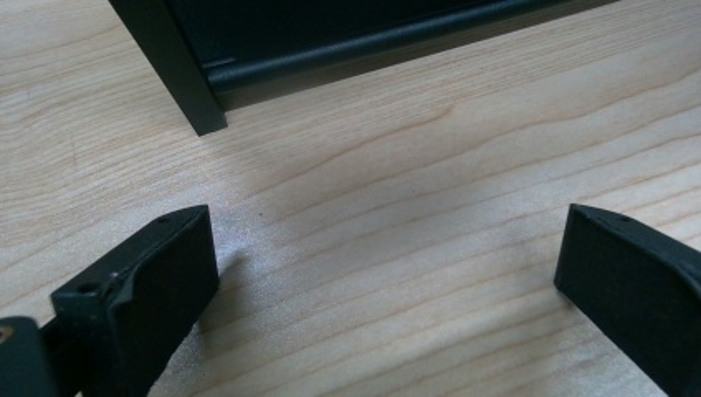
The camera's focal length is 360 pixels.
Estimate how far from the lens the surface at (156, 356) is.

around 2.5 inches

Estimate how far from the lens the surface at (670, 353) is.

around 2.4 inches

Estimate how far from the lens the surface at (352, 151) is.

around 4.6 inches

Estimate how far from the lens the surface at (260, 320) is.

around 3.6 inches

Estimate how far from the lens the surface at (161, 275) is.

around 2.5 inches

Estimate how far from the lens the surface at (480, 200) is.

around 4.3 inches

More than 9.2 inches between the camera and the surface at (503, 283)?

no

What is the true 3D distance from the surface at (260, 320) to the surface at (156, 356)?

around 1.2 inches

